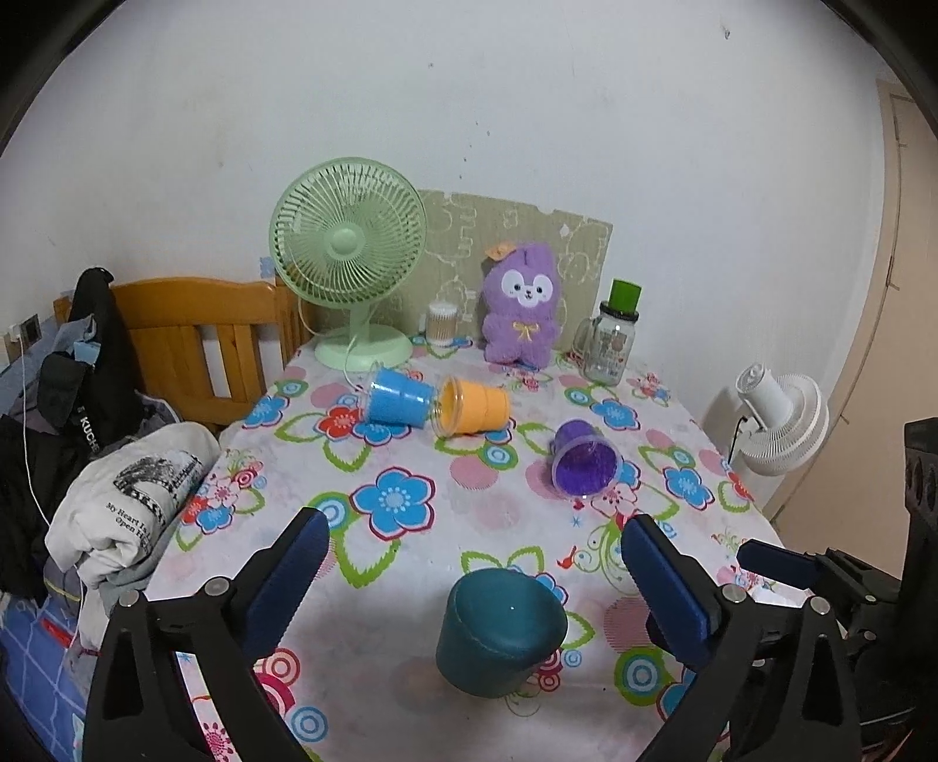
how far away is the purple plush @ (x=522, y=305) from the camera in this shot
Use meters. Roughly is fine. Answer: 0.60
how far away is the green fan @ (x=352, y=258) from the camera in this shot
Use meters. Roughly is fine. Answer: 0.42
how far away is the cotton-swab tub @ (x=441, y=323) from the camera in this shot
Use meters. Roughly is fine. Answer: 0.66
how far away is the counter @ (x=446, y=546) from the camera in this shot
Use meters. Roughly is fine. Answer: 0.31
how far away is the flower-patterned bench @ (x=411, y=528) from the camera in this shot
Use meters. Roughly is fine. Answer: 0.32
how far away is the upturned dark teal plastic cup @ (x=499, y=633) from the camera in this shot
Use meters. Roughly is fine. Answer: 0.15
